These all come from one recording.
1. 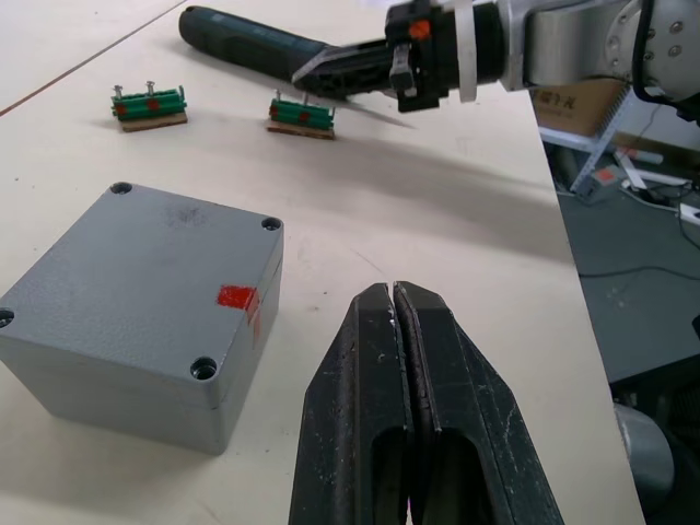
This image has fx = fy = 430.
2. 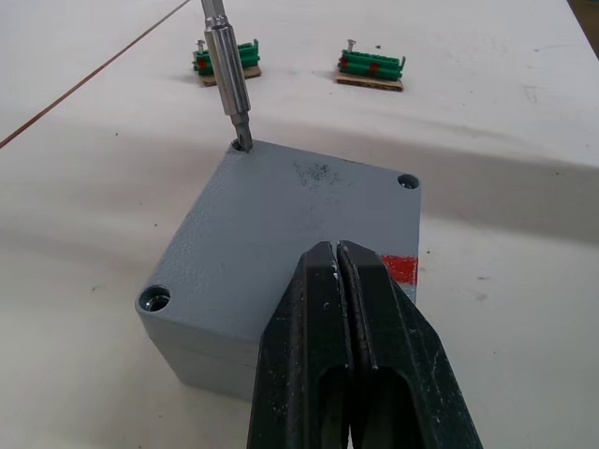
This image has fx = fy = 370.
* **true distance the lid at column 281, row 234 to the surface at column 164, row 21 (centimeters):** 28.9
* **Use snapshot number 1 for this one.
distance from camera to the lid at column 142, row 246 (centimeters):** 15.2
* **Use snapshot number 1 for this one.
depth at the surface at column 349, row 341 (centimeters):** 7.3
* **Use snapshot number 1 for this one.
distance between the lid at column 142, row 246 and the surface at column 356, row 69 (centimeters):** 21.1
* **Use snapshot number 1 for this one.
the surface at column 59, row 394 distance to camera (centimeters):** 14.1
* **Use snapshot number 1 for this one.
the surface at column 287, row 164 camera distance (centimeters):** 29.2
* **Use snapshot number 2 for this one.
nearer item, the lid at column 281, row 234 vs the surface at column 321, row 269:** surface at column 321, row 269
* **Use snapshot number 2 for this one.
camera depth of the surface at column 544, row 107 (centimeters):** 28.6
